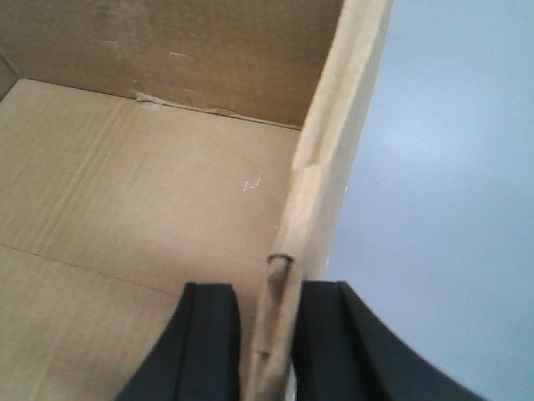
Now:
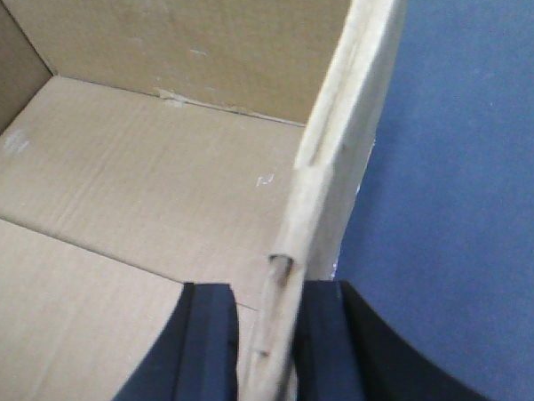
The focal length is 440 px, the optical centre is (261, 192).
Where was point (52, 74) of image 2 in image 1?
[19, 77]
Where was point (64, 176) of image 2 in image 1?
[39, 186]
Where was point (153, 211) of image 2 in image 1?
[137, 219]
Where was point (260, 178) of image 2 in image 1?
[247, 182]
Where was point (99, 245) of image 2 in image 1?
[82, 258]
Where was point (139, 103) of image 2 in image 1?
[115, 106]
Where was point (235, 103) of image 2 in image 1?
[215, 104]
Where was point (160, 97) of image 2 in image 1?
[137, 99]
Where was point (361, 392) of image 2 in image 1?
on the gripper
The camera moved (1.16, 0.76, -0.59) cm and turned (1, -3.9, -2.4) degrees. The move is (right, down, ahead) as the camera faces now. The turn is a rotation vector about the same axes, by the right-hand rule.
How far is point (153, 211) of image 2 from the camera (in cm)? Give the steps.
In image 1: (137, 219)
Lens distortion: small
Without the rotation = (137, 219) rotated by (-1, 3.9, 2.4) degrees = (167, 222)
Disparity in x = 167 - 153 = 14 px
Pixels from centre = 167 - 261 = -94 px
Depth = (focal length * move right - pixels from centre * move ahead) / disparity = (440 * 1.16 - (-94) * (-0.59)) / 14 = (510.4 - 55.46) / 14 = 454.94 / 14 = 32.5 cm
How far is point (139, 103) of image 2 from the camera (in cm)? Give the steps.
In image 1: (115, 106)
Lens distortion: small
Without the rotation = (115, 106) rotated by (-1, 3.9, 2.4) degrees = (151, 110)
Disparity in x = 151 - 139 = 12 px
Pixels from centre = 151 - 261 = -110 px
Depth = (focal length * move right - pixels from centre * move ahead) / disparity = (440 * 1.16 - (-110) * (-0.59)) / 12 = (510.4 - 64.9) / 12 = 445.5 / 12 = 37.1 cm
